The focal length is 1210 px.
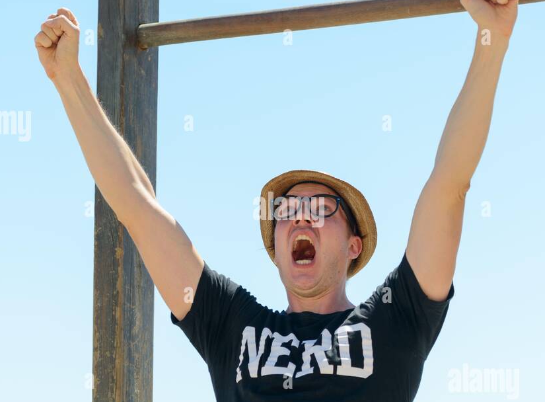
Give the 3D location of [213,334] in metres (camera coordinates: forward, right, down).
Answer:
(2.69, -0.13, 0.30)

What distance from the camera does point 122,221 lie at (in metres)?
2.75

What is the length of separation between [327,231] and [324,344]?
35 centimetres

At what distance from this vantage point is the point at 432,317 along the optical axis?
2.51 meters

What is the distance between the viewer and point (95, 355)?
291cm

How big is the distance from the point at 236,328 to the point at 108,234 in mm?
491

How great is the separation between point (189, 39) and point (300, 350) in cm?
89

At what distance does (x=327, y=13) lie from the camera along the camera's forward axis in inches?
115

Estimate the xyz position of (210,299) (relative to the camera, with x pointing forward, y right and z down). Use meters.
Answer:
(2.72, -0.14, 0.22)

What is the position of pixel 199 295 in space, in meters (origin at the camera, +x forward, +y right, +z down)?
(2.71, -0.16, 0.21)

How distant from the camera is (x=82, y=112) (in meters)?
2.81

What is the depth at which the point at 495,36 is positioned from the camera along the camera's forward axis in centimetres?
242

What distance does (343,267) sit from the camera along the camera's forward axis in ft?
9.27

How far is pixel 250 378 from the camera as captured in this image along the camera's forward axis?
8.32 ft

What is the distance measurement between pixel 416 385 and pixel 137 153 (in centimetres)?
93

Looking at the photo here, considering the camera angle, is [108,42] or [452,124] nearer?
[452,124]

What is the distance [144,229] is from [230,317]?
278 millimetres

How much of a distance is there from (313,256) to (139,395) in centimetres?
54

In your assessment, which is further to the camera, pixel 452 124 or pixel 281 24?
pixel 281 24

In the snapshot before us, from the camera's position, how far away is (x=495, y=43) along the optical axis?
7.93 ft

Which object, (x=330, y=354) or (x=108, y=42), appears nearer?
(x=330, y=354)
